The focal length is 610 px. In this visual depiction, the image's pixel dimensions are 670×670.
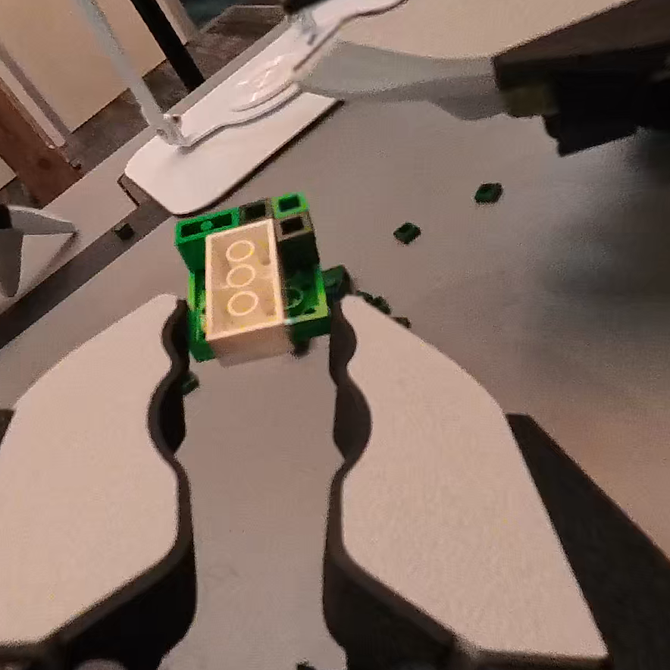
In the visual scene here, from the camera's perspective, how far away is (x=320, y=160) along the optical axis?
0.33 metres

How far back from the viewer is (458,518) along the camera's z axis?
0.08 meters

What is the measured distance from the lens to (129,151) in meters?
0.50

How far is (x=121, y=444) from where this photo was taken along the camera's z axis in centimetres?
8.3

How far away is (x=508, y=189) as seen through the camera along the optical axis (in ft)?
0.82

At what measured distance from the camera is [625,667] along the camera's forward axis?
2.56 inches

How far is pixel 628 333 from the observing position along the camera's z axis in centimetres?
18.3
